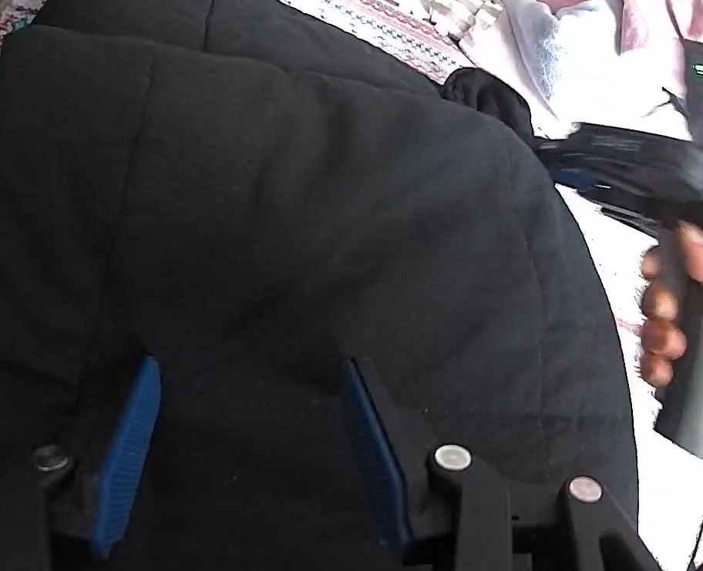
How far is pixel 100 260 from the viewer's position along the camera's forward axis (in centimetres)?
11.1

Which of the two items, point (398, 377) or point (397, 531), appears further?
point (398, 377)

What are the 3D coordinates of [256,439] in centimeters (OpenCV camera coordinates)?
(-2.4, 4.2, 12.1)

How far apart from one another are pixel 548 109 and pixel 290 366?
1.518 feet

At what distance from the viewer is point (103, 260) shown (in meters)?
0.112

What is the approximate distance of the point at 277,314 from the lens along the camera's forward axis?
13.4 cm

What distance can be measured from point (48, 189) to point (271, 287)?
0.068m

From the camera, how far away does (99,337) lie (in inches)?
4.29

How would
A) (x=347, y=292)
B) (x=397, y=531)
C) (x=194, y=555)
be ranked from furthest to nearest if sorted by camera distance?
1. (x=347, y=292)
2. (x=194, y=555)
3. (x=397, y=531)

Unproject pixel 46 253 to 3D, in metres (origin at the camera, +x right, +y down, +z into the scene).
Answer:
(-0.077, -0.008, 0.104)

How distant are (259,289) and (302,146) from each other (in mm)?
50

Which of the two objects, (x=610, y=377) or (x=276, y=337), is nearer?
(x=276, y=337)

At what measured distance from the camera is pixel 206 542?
0.105 metres

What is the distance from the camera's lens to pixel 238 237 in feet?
0.432

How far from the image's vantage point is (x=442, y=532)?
6.9cm

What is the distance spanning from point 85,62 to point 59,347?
89mm

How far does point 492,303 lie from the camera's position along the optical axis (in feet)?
0.579

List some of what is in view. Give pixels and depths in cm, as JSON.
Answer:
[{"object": "large black quilted garment", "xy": [265, 198], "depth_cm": 13.8}]
